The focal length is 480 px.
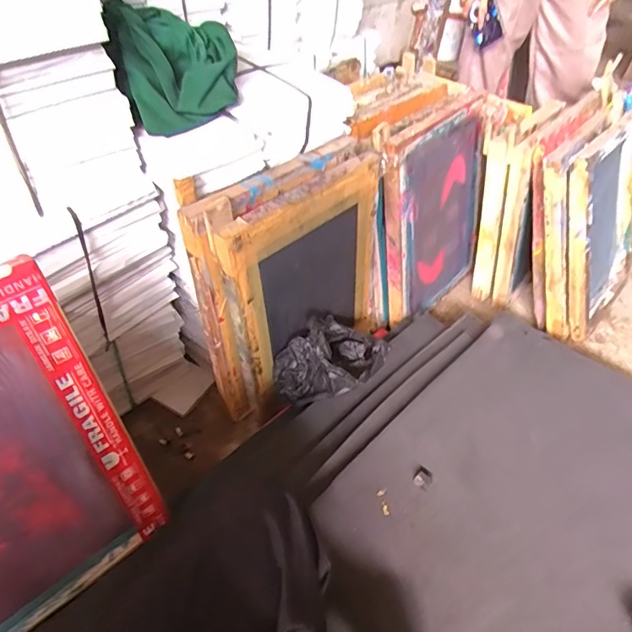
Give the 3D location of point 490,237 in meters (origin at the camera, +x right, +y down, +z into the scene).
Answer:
(0.413, -0.184, 1.157)

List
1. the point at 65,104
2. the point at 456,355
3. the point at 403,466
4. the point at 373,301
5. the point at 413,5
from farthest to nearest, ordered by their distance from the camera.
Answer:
1. the point at 413,5
2. the point at 373,301
3. the point at 456,355
4. the point at 403,466
5. the point at 65,104

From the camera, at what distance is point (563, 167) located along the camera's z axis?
969mm

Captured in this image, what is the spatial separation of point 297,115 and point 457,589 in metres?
0.736

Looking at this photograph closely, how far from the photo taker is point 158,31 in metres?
0.711

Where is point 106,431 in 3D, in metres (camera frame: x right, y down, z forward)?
(-0.273, 0.150, 0.624)

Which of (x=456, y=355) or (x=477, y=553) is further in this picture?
(x=456, y=355)

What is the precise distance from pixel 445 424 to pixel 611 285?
77.0 cm

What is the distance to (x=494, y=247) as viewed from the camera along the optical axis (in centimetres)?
116.3

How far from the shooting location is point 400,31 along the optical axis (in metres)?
1.673

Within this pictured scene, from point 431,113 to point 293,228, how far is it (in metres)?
0.452

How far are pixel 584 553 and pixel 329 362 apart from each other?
461mm

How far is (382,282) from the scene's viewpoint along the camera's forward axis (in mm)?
1064

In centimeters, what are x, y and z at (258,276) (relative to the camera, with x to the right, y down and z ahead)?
(-8.9, -6.1, 76.1)

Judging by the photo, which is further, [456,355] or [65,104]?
[456,355]

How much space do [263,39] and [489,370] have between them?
0.789m

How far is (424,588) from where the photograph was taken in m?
0.651

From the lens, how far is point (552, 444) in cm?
81.6

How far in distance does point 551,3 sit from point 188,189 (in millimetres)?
1035

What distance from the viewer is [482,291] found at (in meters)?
1.230

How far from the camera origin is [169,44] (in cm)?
71.4

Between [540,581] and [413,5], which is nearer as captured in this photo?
[540,581]

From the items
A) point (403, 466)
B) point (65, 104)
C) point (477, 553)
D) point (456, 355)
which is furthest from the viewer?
point (456, 355)
